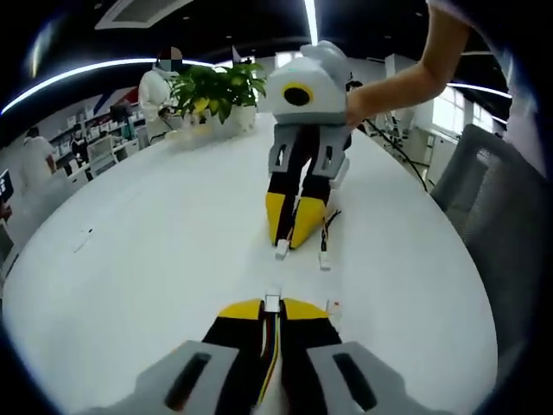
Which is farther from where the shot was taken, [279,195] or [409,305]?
[279,195]

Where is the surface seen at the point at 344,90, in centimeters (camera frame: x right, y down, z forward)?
(6.6, -11.7, 13.5)

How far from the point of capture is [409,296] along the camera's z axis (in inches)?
4.32

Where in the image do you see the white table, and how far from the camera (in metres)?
(155, 259), 0.159 metres

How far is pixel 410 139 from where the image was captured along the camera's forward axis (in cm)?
245.0

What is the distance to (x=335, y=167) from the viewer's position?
0.157 metres

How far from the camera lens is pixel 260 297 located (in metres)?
0.128

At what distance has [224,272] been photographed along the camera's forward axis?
149mm

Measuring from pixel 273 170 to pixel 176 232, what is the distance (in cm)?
13.4

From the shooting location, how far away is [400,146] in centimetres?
266.9

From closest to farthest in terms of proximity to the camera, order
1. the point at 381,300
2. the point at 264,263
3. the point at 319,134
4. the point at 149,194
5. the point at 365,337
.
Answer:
the point at 365,337, the point at 381,300, the point at 264,263, the point at 319,134, the point at 149,194

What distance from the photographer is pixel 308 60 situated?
12.1cm

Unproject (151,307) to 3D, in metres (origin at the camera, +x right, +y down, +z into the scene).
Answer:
(-0.105, 0.080, 0.114)

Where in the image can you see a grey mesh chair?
[492, 199]

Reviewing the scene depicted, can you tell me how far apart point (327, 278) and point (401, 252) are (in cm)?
8.8

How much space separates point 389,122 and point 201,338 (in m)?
3.761

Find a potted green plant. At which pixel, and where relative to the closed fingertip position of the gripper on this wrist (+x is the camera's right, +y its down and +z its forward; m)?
(216, 91), offset (-0.193, -0.462, 0.364)

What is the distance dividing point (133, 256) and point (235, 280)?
0.442 feet

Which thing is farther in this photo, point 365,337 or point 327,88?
point 327,88

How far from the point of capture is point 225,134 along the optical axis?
0.604m
